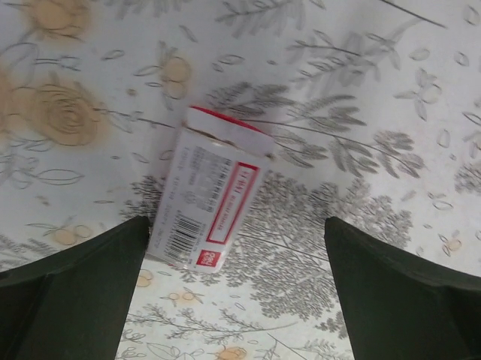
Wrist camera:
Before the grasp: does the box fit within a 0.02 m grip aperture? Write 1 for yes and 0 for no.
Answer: 0
